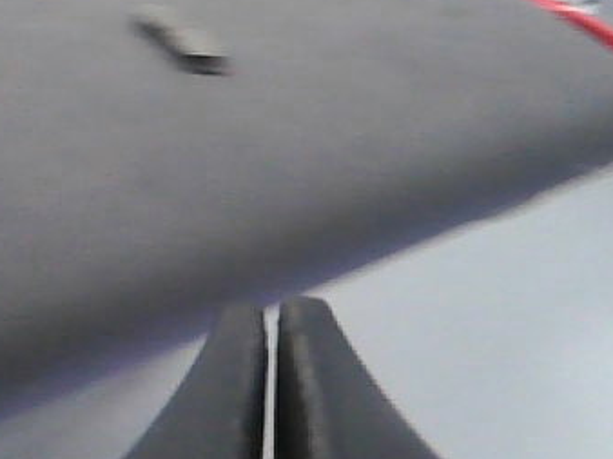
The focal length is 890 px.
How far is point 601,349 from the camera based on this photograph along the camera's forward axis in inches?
69.89

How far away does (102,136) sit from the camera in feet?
2.010

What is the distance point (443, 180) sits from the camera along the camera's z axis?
26.26 inches

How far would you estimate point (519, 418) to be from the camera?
1.600m

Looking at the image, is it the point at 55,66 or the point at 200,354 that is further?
the point at 55,66

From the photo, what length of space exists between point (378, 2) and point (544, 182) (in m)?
0.253

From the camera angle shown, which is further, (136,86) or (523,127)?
(523,127)

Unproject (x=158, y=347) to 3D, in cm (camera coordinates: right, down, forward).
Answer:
(-8.7, 6.9, 53.7)

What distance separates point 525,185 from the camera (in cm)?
72.1

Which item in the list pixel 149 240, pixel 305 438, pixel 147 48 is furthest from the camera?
pixel 147 48

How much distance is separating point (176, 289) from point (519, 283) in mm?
1451

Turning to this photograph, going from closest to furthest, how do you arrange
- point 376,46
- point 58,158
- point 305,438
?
point 305,438 < point 58,158 < point 376,46

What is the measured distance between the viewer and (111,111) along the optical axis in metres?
0.639

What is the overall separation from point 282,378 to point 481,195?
0.602 meters

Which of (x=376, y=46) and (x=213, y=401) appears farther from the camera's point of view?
(x=376, y=46)

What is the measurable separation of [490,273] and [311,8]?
1178 mm

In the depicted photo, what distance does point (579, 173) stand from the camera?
750mm

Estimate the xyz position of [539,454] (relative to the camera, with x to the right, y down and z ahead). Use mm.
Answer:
(382, 367, 1548)

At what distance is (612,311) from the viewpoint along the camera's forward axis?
73.68 inches

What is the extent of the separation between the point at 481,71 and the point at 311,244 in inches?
10.96

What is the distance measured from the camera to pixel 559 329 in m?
1.800

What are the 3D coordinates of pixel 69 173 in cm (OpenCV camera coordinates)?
(-15.4, -3.6, 57.6)

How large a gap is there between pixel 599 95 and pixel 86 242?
480mm
